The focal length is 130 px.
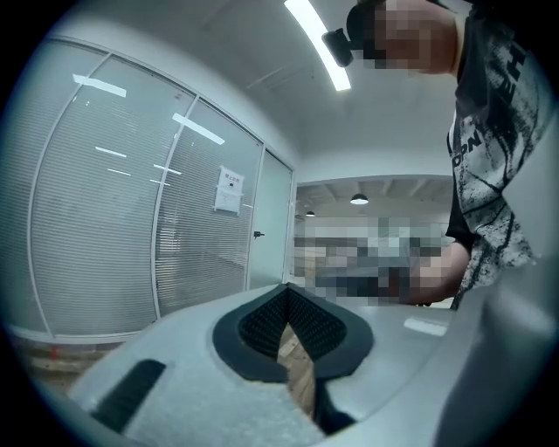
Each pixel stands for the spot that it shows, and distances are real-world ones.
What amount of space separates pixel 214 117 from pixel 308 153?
2.047 m

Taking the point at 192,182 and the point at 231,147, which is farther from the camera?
the point at 231,147

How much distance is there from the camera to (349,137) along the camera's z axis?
2.166 metres

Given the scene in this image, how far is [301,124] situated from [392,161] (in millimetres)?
2123

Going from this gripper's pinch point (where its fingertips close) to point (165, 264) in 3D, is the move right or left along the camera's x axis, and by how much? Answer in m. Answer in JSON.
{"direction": "left", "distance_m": 1.003}

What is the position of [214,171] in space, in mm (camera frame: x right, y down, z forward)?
(-700, -530, 1252)

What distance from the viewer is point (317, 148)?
2.545m

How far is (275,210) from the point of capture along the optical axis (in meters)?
2.205

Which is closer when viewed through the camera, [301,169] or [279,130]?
[279,130]

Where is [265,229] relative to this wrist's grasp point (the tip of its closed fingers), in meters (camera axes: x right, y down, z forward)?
(-0.239, 0.061, 1.911)

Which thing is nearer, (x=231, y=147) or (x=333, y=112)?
(x=231, y=147)

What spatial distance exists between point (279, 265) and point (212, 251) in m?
1.412

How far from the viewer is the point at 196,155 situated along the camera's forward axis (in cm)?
107.1

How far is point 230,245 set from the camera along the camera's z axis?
1.482 meters

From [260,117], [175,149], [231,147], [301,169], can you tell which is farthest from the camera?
[301,169]

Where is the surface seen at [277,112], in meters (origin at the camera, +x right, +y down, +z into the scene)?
(-0.066, -2.008, 1.996)

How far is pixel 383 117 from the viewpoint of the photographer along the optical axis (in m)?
1.757

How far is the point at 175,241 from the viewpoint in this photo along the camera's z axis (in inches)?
38.54

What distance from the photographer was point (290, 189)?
8.458ft

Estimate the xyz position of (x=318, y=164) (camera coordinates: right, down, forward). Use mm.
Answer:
(763, -1170, 2507)

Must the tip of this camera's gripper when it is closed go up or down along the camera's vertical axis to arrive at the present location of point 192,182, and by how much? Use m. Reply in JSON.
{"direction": "up", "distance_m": 0.428}

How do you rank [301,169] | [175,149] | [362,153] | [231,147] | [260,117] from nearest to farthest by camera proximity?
[175,149], [231,147], [260,117], [362,153], [301,169]

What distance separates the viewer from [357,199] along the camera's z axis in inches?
138.42

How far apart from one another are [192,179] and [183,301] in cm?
119.6

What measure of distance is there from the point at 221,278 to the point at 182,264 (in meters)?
0.499

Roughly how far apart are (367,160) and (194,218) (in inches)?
107.96

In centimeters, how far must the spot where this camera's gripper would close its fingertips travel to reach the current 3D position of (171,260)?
131.1
